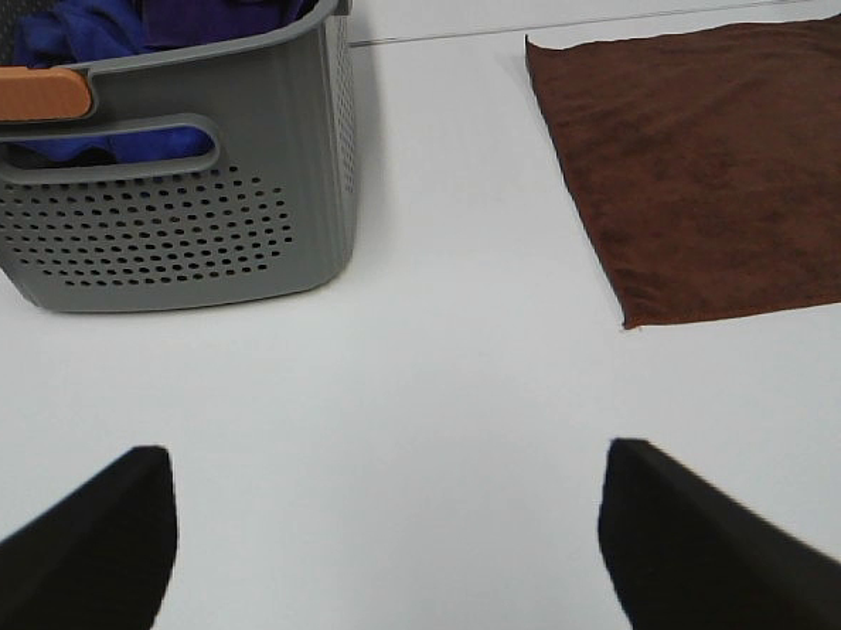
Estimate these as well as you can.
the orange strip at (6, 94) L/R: Left
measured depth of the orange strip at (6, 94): 33 centimeters
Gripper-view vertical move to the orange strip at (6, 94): Up
